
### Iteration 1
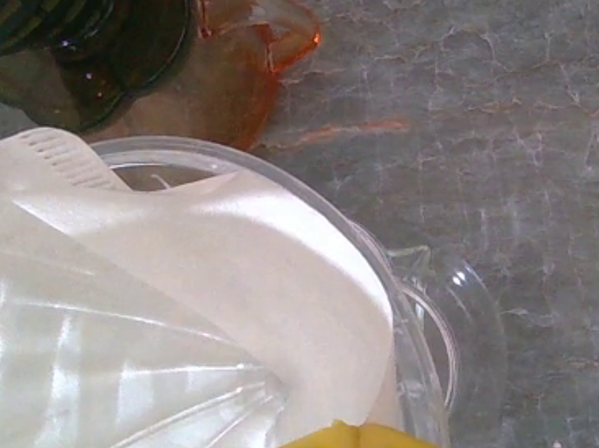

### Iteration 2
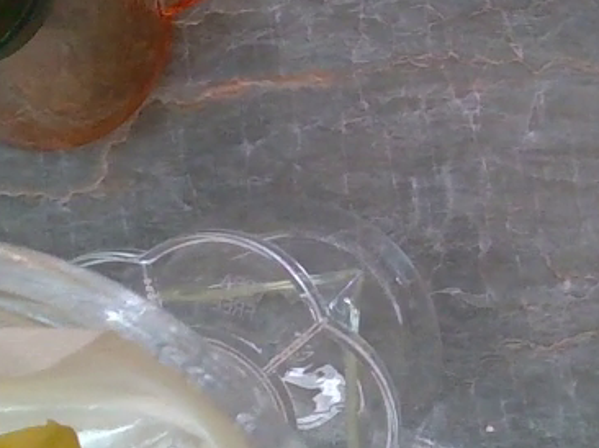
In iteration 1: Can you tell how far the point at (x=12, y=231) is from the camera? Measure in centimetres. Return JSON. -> {"result_cm": 11.3}
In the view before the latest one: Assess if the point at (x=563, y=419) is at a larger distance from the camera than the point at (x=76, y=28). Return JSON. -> {"result": true}
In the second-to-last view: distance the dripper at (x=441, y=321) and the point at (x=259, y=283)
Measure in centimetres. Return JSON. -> {"result_cm": 17.4}
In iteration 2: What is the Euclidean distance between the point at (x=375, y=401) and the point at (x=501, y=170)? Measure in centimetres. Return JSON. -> {"result_cm": 10.4}
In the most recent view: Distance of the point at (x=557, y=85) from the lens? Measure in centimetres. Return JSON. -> {"result_cm": 23.5}
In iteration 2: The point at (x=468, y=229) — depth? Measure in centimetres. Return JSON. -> {"result_cm": 24.4}
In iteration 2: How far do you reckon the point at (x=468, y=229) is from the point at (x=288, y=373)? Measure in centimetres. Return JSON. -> {"result_cm": 9.3}
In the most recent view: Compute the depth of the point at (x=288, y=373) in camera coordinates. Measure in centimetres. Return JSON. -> {"result_cm": 26.1}
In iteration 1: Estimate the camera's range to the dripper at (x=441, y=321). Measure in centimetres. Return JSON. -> {"result_cm": 27.6}
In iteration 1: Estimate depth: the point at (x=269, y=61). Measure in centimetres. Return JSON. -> {"result_cm": 28.2}
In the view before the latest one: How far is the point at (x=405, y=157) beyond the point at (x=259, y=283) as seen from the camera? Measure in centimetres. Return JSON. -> {"result_cm": 16.9}
